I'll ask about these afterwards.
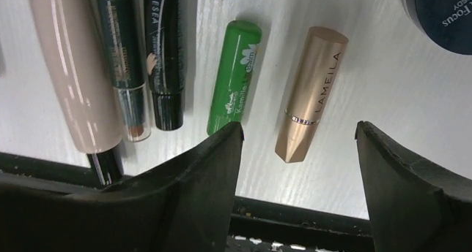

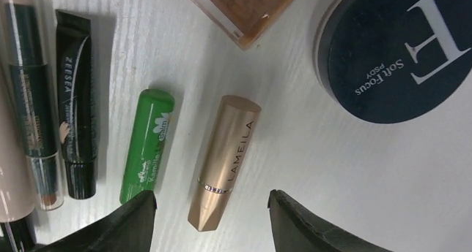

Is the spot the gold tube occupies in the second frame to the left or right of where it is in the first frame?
left
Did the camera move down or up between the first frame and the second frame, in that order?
up
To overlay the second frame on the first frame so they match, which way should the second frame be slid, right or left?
right
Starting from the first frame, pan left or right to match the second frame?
right
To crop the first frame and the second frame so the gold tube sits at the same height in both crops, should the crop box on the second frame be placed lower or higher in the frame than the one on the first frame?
lower
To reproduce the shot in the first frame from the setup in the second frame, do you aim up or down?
down
